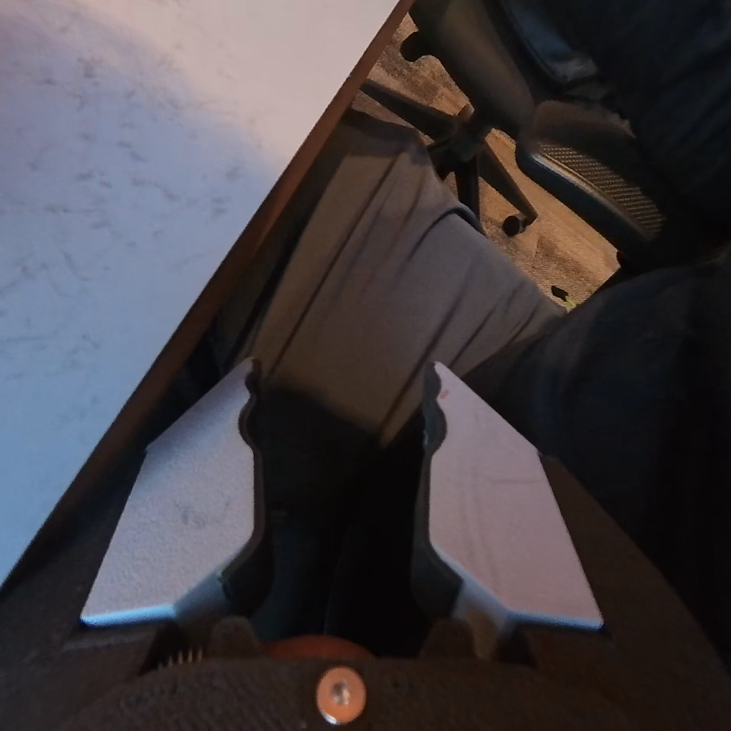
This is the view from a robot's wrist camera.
### Point <15, 709> or point <303, 521>: which one is farther away from the camera?
point <303, 521>

### distance from camera to point <44, 246>?
0.082 m

### So how far away from us is point <394, 13> in this picture?
0.184 m

### What is the distance between point <347, 167> and point <15, 709>, measured point to point?
0.246 m

### Report the point-to-point distance between point <394, 13> and point <303, 521>.
0.208 m

### How far is point <44, 246> away from point <630, 360>?
0.199 m

### Can you tell how far point <725, 415> is from the camera?
0.140 m

